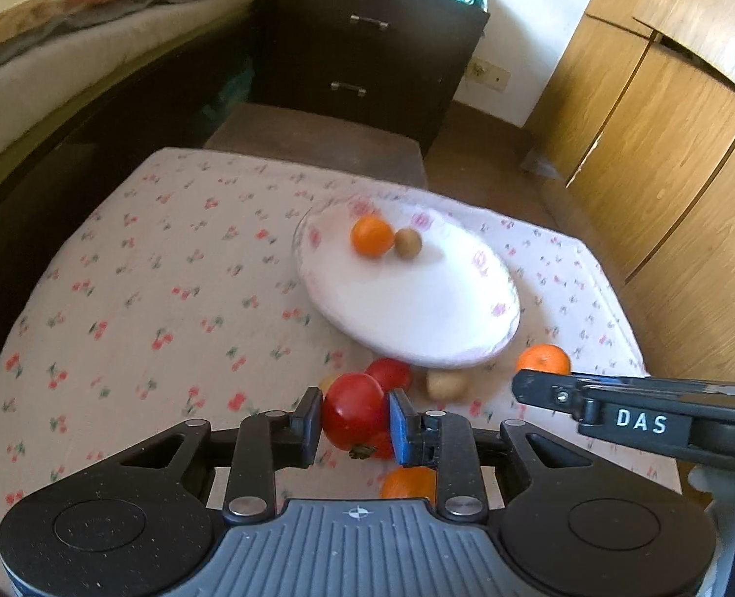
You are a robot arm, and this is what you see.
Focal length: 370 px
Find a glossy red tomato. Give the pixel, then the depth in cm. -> x=354, y=410, 14 cm
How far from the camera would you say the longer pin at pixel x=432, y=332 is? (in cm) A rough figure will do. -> no longer pin visible
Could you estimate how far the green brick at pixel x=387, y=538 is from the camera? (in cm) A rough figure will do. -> green brick not visible
